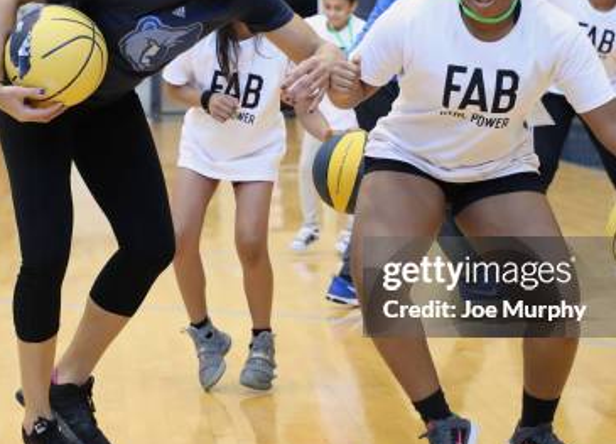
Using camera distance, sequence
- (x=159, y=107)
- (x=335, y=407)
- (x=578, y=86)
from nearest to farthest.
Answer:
1. (x=578, y=86)
2. (x=335, y=407)
3. (x=159, y=107)

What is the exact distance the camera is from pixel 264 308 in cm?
560

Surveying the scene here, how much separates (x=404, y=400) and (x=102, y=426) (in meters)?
1.10

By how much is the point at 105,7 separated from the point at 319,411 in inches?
69.3

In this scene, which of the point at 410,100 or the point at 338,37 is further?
the point at 338,37

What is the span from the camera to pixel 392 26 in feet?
13.6

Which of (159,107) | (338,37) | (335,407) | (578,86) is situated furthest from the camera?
(159,107)

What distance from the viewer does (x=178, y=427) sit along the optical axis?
15.8ft

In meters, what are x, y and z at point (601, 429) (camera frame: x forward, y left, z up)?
(4.74, -0.97, -0.69)

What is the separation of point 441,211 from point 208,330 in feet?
5.23

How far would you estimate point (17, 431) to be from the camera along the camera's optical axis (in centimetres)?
477

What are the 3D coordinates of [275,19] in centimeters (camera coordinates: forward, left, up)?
(423, 10, 61)

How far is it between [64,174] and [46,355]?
0.53 metres

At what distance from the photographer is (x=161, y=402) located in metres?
5.19

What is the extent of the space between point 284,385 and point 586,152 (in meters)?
11.4

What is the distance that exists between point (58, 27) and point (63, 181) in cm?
49

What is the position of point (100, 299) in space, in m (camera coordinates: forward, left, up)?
(4.35, 0.64, -0.24)

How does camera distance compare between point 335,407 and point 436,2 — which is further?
point 335,407

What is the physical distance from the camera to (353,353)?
6.00m

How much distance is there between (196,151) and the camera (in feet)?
18.6

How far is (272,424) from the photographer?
4867 mm

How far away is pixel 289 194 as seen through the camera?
40.3 ft

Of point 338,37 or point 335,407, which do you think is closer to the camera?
point 335,407
